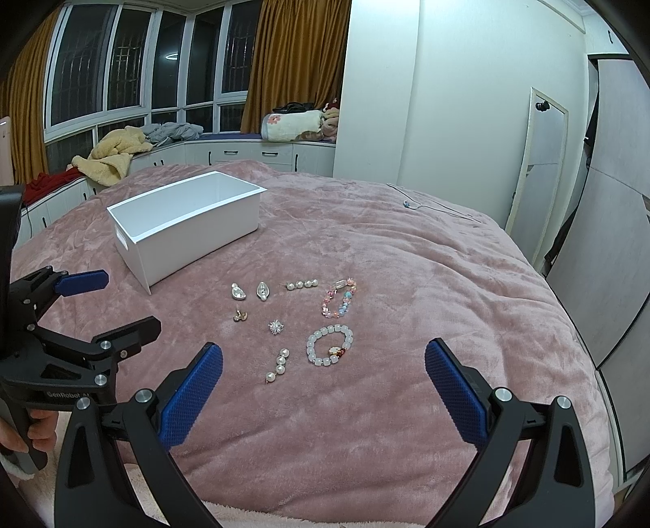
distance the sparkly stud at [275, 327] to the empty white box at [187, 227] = 21.7 centimeters
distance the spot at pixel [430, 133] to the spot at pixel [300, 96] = 135.6 centimeters
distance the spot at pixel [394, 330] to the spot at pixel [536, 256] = 180.0 centimeters
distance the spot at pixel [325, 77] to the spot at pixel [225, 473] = 236.9 centimeters
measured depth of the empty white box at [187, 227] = 35.8 centimeters
